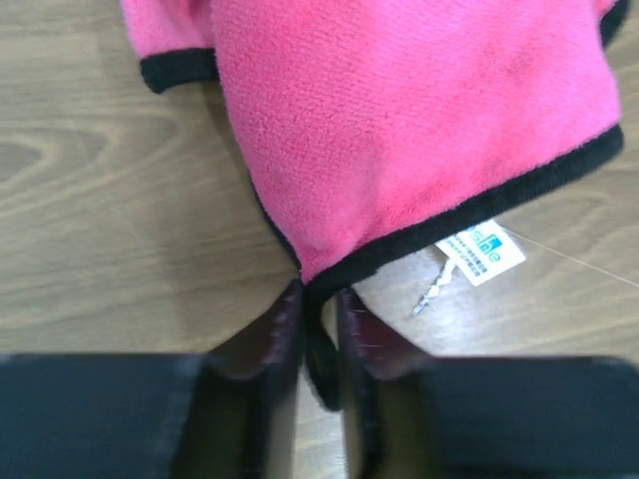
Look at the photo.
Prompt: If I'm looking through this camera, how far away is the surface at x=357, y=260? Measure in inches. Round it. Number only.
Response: 5

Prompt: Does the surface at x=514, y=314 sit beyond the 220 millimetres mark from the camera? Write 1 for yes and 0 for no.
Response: 0

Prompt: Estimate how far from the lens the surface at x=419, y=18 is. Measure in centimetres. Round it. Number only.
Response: 11

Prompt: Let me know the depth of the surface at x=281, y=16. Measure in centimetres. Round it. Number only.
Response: 10

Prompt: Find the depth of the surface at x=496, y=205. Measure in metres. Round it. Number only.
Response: 0.13

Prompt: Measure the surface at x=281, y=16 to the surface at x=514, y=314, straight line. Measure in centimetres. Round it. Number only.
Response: 14

